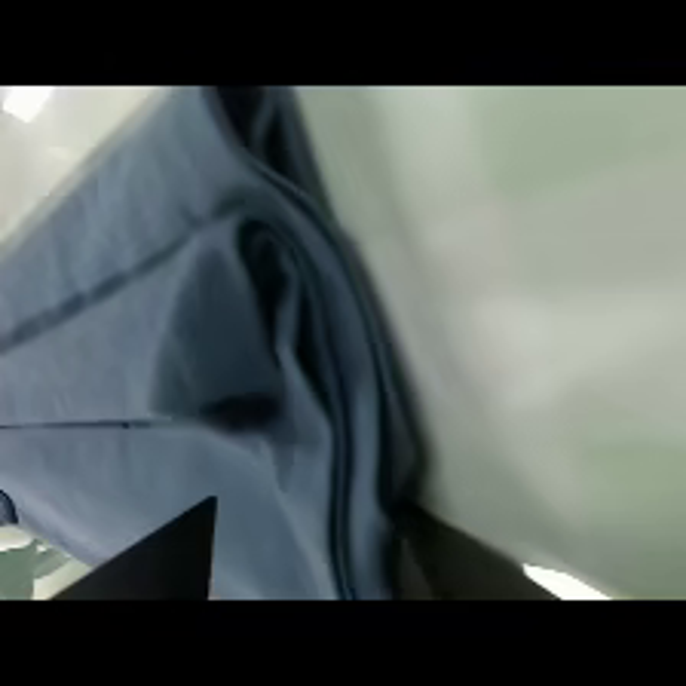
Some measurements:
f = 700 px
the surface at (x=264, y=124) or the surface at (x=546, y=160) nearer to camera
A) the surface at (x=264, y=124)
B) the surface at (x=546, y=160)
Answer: B
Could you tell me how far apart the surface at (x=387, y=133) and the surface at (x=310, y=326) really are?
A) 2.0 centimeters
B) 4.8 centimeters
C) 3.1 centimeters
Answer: B
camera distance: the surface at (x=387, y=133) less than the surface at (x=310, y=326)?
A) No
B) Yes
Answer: B
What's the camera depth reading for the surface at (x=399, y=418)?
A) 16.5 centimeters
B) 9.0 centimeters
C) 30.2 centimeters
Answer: A
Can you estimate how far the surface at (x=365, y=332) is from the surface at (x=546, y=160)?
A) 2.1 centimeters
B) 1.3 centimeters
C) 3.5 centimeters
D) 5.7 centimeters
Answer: D
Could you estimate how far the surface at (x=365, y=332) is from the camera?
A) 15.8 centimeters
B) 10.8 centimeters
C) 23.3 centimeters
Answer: A
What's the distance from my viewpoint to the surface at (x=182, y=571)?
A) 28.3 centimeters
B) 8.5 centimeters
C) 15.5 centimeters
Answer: C
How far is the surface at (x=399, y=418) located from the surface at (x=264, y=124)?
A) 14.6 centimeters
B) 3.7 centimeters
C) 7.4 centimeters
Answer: C
